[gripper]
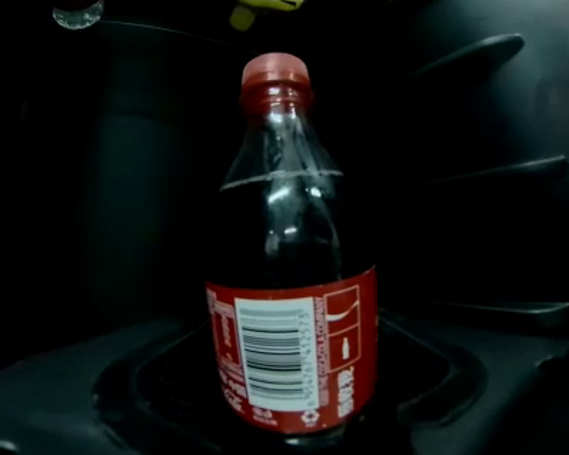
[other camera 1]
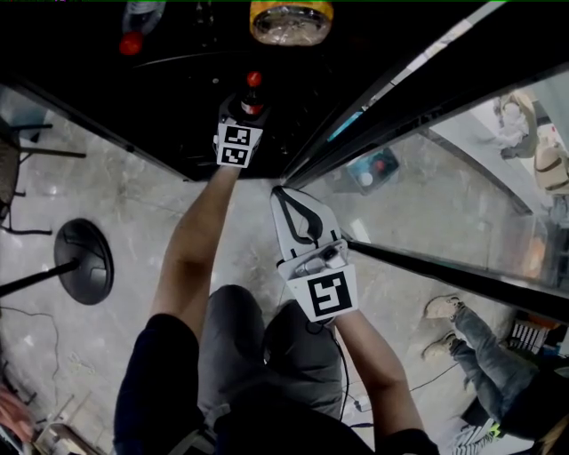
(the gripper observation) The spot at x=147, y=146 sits 0.204 meters from the camera.
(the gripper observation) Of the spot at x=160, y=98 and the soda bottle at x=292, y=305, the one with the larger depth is the spot at x=160, y=98.
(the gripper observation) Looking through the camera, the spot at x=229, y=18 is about 0.208 meters away.
